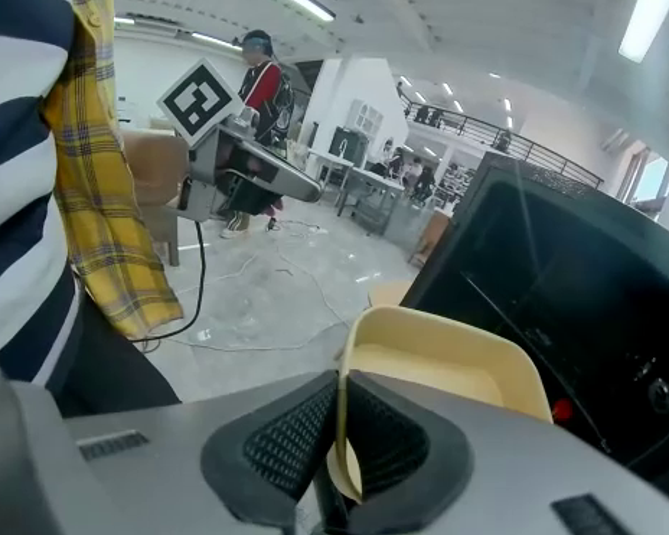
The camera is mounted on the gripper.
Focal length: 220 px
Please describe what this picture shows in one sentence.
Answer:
A gripper with black textured fingertips holds the edge of a pale yellow plastic container in a bright, spacious indoor area, with a person in a striped top and yellow plaid garment at the left and other people in the background.
Depth estimate for the container at (453,375), please. Answer in a sentence.
Answer:
It's 0.15 metres away.
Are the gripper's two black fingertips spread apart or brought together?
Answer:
Brought together
Camera-to-spot at (198,263) range? Tell me briefly.
Answer:
Close to 1.42 metres.
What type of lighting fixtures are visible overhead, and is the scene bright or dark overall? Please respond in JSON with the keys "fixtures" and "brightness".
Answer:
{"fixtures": "elongated white ceiling lights", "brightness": "bright"}
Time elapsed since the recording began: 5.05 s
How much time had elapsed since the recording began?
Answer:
5.05 s
